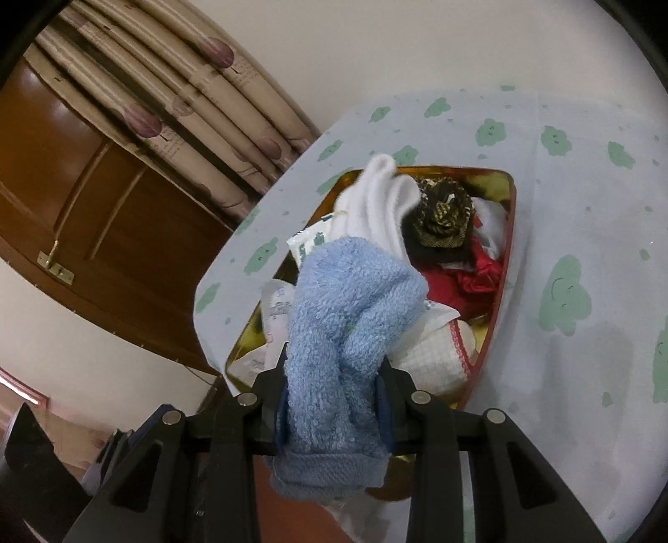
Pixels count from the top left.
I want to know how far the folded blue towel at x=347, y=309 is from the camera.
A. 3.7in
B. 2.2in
A.
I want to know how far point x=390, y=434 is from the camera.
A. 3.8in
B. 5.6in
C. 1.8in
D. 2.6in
D.
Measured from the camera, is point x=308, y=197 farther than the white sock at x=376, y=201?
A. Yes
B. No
A.
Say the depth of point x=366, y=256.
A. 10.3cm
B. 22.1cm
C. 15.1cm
A.
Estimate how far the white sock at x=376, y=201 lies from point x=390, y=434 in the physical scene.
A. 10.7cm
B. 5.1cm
A.
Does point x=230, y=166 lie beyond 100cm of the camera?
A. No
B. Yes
A.
